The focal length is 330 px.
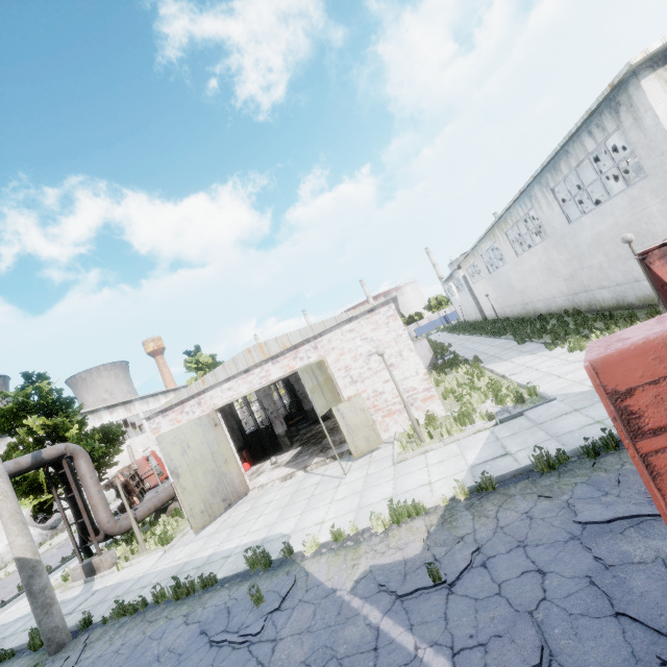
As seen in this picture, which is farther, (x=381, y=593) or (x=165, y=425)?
(x=165, y=425)

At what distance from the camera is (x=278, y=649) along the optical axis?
5.22 meters

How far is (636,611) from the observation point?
3479 mm

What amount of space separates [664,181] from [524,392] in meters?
8.39

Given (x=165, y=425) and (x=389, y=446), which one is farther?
(x=165, y=425)

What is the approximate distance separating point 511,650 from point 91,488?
16.2 meters

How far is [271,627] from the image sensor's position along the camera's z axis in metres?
5.77

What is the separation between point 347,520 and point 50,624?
803 centimetres

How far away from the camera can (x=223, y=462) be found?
46.6ft

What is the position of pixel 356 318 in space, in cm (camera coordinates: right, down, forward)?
(95, -61, 1355)

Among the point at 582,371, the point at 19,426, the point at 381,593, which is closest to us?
the point at 381,593

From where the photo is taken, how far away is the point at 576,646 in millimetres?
3445

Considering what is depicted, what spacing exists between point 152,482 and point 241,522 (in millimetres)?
24781

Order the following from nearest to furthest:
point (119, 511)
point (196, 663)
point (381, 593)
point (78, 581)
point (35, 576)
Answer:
point (381, 593) → point (196, 663) → point (35, 576) → point (78, 581) → point (119, 511)

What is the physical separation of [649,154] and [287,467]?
18307mm

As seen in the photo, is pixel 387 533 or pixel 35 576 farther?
pixel 35 576

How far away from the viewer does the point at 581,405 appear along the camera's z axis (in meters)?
8.56

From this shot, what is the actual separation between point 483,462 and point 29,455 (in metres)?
15.7

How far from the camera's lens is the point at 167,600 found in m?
8.45

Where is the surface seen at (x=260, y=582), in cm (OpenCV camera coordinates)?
(-162, 548, 735)

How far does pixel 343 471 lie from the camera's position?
36.0 ft

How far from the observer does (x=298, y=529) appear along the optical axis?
354 inches

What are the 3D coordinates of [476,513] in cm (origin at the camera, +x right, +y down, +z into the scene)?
(270, 338, 627)
